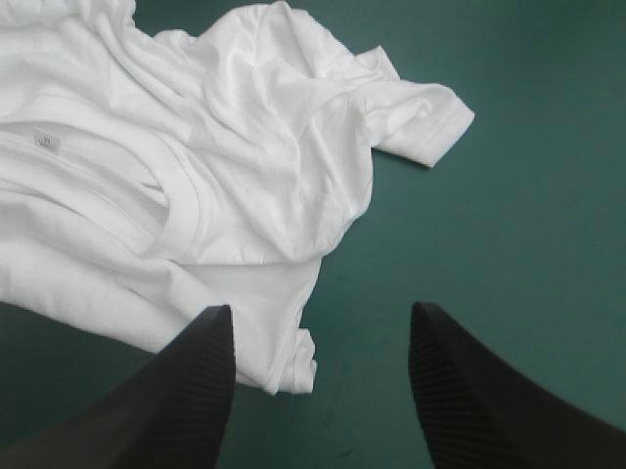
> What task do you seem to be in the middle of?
Probably folding or flattening clothing
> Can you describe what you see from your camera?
A crumpled white garment, which looks like a T-shirt, lies on a dark green surface, with two dark, blurry gripper fingers at the bottom of the view.
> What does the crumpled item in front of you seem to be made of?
It seems to be made of soft, thin fabric.
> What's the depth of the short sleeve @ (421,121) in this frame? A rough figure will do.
33 cm.
